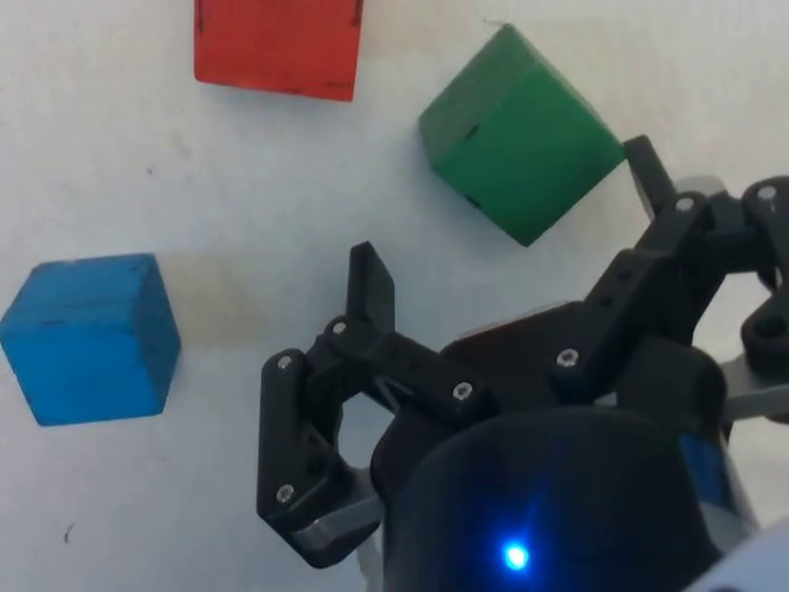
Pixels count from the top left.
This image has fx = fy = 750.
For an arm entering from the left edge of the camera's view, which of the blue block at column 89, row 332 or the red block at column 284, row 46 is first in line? the blue block
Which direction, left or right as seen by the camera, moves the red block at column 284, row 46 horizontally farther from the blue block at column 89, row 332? right
